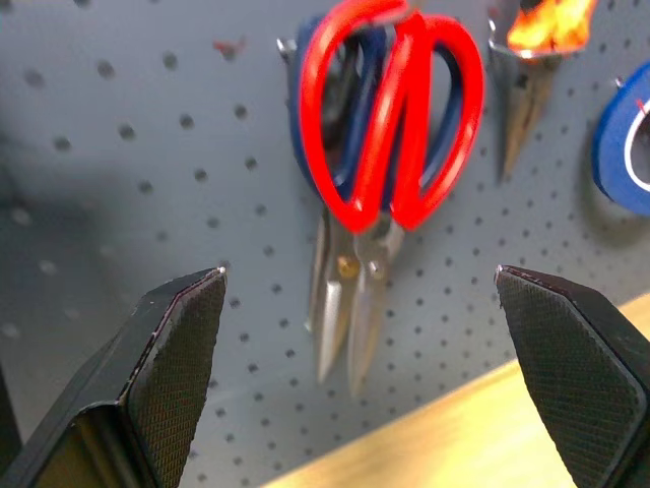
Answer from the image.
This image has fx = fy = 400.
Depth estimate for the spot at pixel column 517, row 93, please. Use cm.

About 22.4 cm.

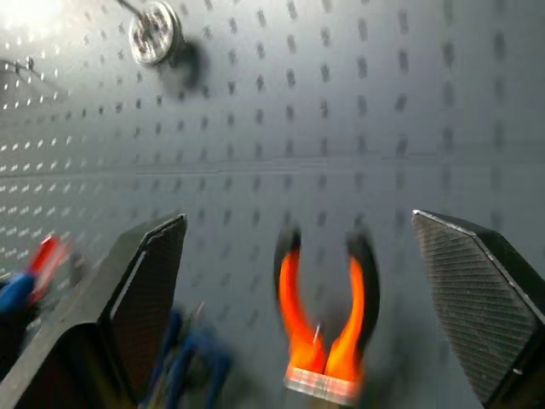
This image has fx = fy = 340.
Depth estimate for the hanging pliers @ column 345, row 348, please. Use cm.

About 17.1 cm.

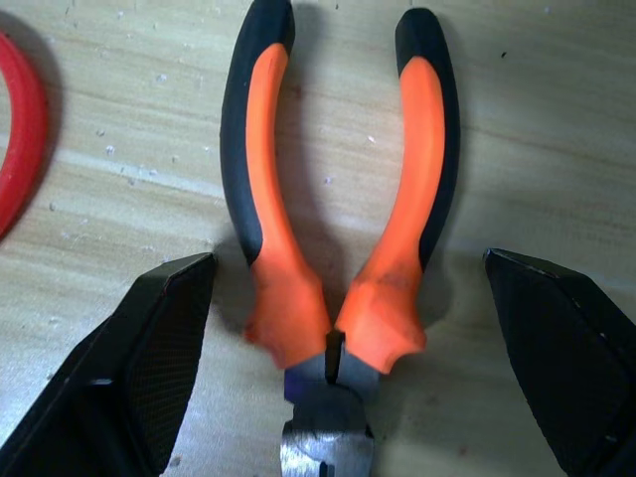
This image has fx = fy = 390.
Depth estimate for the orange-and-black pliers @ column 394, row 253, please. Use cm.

About 9.3 cm.

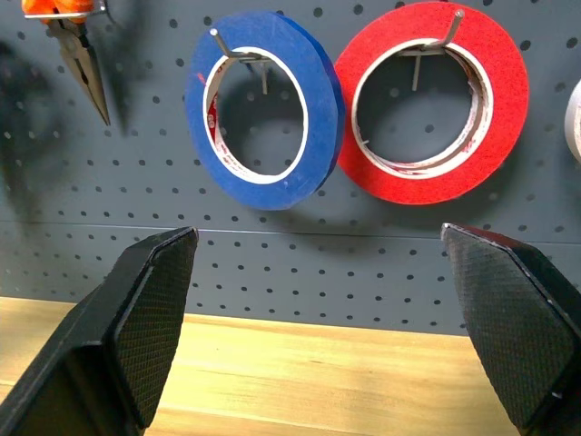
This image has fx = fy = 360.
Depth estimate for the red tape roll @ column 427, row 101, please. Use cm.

About 22.1 cm.

